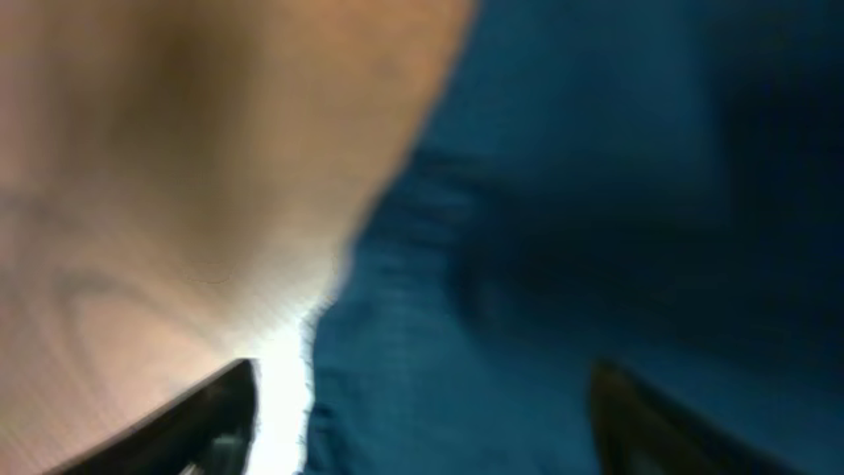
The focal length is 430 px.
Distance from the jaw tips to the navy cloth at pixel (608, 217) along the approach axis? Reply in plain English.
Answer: Around 12.1cm to go.
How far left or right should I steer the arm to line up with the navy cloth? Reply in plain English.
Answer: Around 9.1cm to the right.
